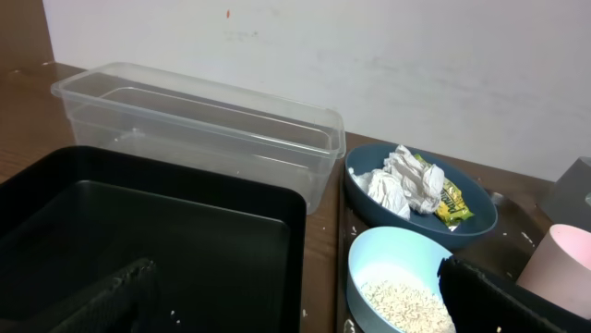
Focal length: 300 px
Would nudging the camera rightward bring the pink cup at (x=555, y=277) closer to the middle of the view? -> yes
Should the operator aim the camera further right or left to push the pink cup at (x=555, y=277) out of the frame sooner? -> left
